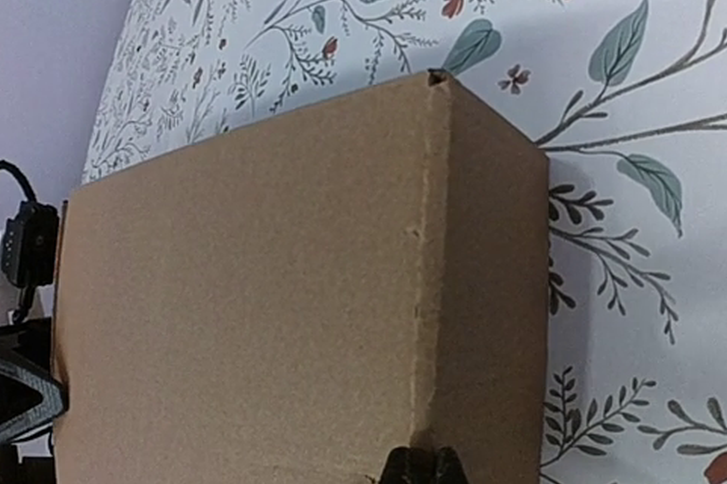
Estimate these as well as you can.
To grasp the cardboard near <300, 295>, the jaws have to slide left.
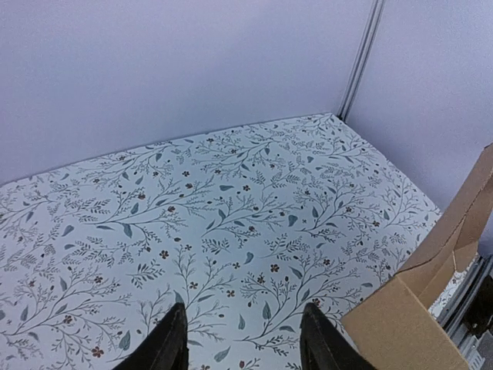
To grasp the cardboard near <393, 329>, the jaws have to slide right.
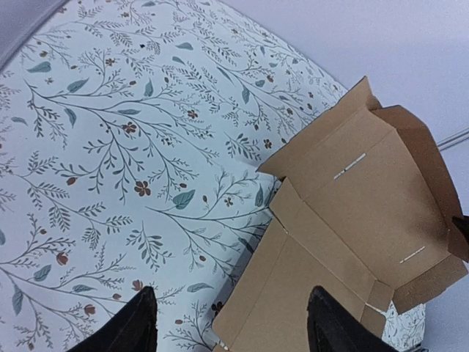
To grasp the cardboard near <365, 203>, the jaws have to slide right.
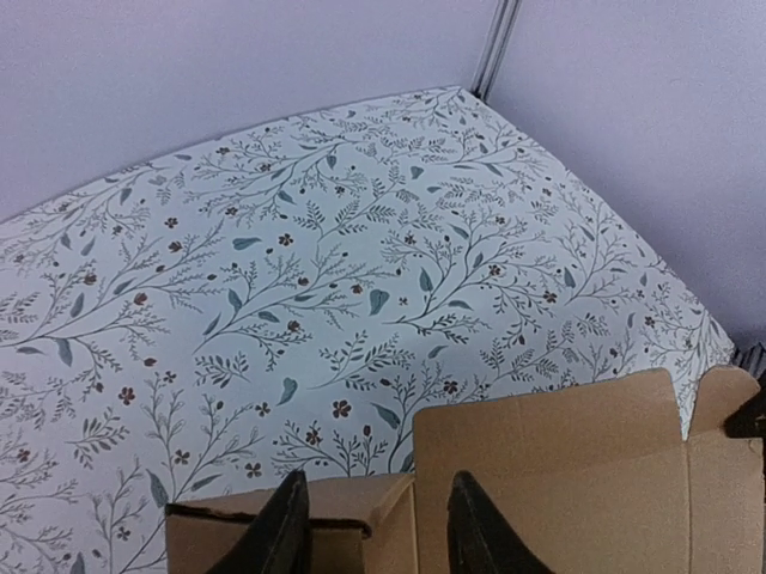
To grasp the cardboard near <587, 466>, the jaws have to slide right.
